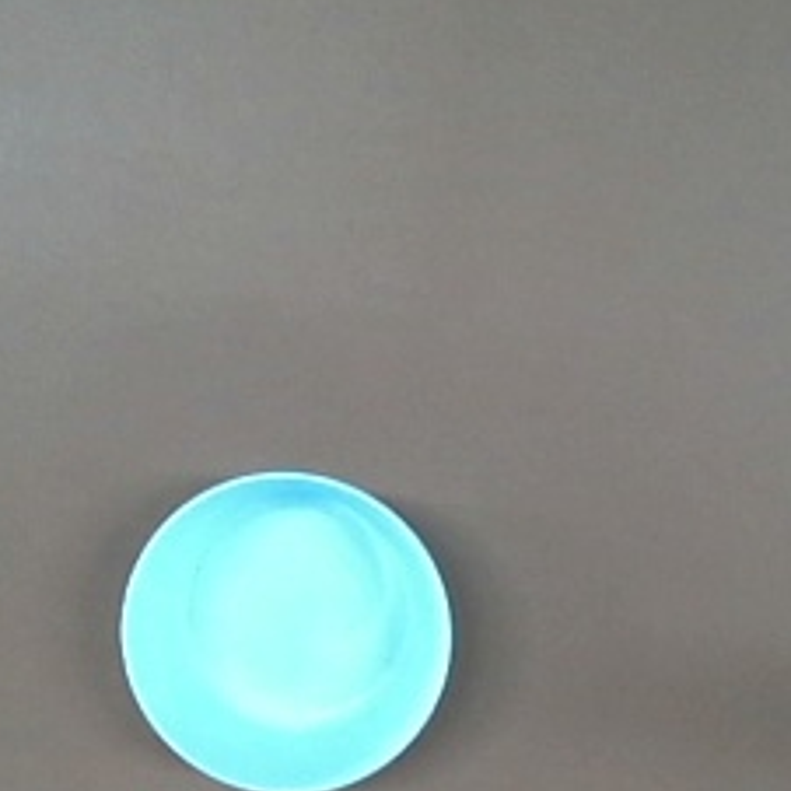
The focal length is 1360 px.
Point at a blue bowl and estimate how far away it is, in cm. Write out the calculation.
Location: (285, 600)
Endpoints: (124, 635), (449, 635)
Apparent span = 449 − 124 = 325 px
Actual span ≈ 12.4 cm
Distance from the camera = focal length × actual span / apparent span = 1360 × 12.4 / 325 = 51.9 cm
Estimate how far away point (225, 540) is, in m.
0.524
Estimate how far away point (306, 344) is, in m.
0.519
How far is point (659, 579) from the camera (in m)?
0.528
